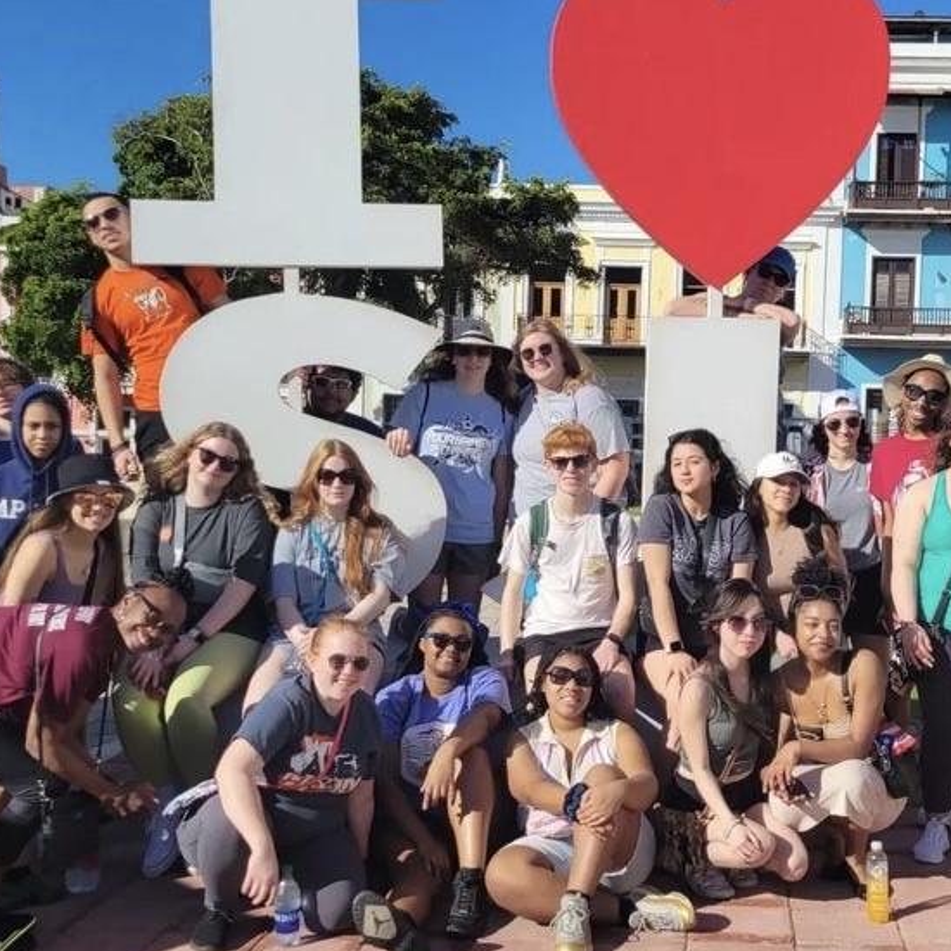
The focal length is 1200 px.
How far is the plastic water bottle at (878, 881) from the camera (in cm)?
369.3
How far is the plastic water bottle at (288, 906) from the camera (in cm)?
355.7
